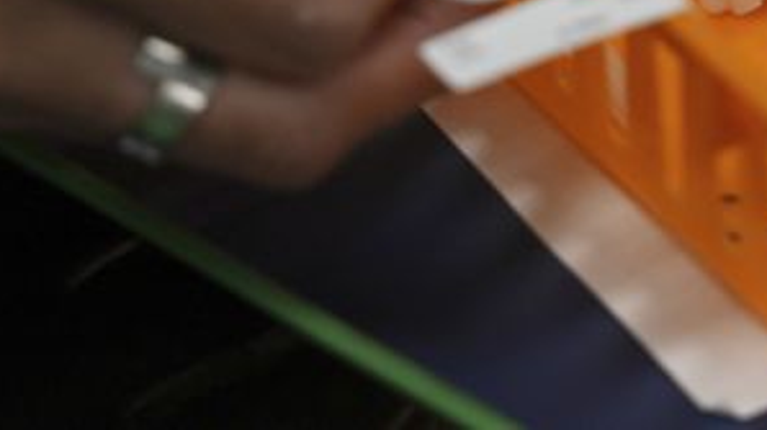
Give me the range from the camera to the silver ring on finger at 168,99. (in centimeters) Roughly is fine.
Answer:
52 cm
